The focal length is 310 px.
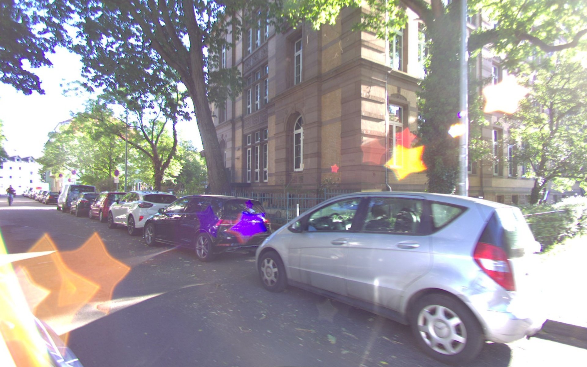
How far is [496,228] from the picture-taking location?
9.14ft

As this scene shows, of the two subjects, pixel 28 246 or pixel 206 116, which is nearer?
pixel 28 246

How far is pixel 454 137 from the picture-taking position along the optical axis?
353 inches

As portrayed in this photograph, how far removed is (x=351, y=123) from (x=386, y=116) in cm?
165

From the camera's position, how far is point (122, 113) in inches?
910

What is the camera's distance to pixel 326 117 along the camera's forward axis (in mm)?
14647

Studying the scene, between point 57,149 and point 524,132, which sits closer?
point 524,132

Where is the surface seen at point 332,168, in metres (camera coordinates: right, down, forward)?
(2.03, -0.63, 14.20)

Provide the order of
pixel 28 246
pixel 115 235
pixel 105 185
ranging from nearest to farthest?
1. pixel 28 246
2. pixel 115 235
3. pixel 105 185

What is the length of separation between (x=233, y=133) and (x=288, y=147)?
8.04 metres

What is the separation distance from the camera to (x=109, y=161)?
1435 inches

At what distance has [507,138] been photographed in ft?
48.8

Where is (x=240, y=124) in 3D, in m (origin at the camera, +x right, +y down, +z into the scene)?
(-3.65, -4.24, 22.97)

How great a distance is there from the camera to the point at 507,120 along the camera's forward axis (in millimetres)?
15728

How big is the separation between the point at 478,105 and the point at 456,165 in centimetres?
179

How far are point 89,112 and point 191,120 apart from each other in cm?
1160

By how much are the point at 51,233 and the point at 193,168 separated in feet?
177

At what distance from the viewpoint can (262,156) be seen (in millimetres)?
20503

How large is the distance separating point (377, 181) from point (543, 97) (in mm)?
10912

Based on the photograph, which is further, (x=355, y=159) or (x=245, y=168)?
(x=245, y=168)

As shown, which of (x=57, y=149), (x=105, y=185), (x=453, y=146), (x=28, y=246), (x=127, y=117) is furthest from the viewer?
(x=57, y=149)

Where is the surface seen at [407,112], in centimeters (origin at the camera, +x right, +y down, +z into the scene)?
(572, -329, 1472)

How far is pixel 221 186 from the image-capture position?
48.9ft
